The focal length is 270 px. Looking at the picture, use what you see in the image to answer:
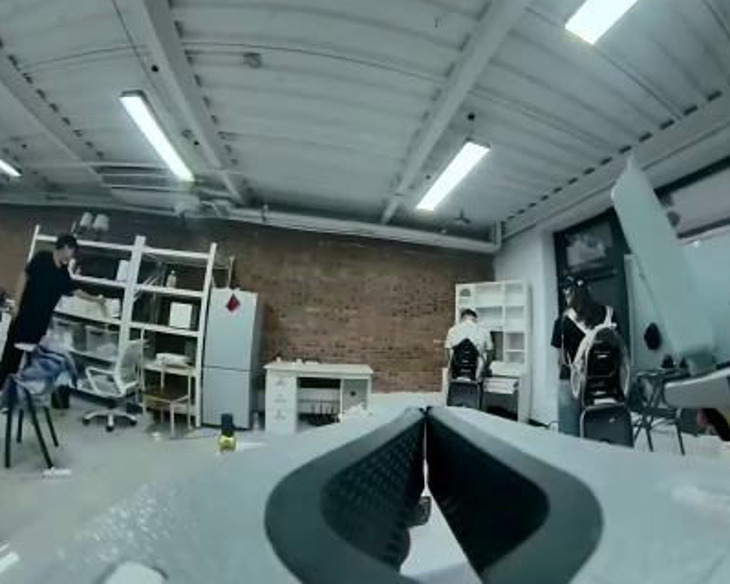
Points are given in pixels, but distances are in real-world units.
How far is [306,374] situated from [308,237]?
1.840m

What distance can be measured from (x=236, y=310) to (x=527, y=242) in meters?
3.779

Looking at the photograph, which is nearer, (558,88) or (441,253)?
(558,88)

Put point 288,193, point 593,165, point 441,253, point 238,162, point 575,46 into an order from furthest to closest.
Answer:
point 441,253 > point 288,193 > point 238,162 > point 593,165 > point 575,46

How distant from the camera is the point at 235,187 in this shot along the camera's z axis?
322.8 cm

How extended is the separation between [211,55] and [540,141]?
2.760m

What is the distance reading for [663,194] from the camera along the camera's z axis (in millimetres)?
1636

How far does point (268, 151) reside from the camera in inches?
106.39

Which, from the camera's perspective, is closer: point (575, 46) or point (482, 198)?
point (575, 46)

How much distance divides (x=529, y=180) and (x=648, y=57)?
1.787m

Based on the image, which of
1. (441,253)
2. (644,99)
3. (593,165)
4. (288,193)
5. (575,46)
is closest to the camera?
(575,46)

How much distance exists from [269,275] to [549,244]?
3.805m

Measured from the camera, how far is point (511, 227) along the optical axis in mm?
3598

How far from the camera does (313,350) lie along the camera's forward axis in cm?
372.8

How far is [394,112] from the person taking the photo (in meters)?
1.978

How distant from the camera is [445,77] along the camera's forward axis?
1545 mm

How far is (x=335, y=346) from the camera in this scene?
376.4cm

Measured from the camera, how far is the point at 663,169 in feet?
4.570

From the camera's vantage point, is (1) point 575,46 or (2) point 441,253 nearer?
(1) point 575,46

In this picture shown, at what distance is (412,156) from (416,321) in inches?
92.08

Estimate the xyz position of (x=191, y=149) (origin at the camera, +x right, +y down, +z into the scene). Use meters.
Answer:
(-1.954, -1.485, 2.678)

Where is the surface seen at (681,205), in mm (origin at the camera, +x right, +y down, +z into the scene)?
(2876, -776, 1448)

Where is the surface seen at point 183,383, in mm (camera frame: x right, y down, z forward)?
(-2181, 1086, 3105)
